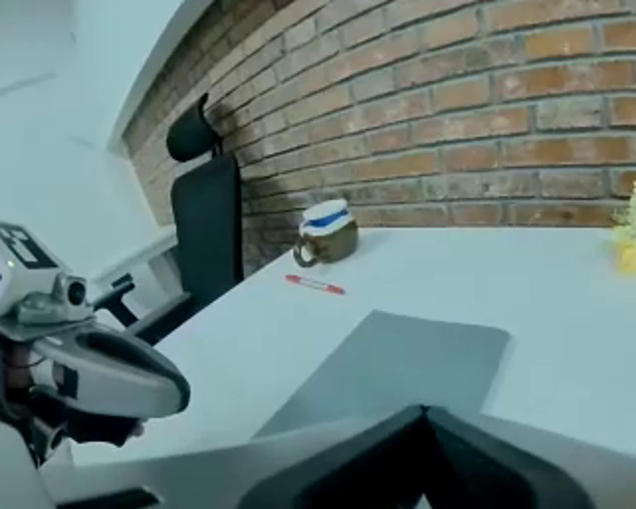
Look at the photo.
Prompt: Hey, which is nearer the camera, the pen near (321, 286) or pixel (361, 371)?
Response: pixel (361, 371)

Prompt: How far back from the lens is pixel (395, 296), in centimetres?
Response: 35.5 cm

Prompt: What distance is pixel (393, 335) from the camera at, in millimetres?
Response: 289 mm

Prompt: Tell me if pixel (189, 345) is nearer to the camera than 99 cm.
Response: yes

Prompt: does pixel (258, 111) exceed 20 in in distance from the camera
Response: yes

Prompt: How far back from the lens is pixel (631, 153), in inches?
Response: 11.0 in

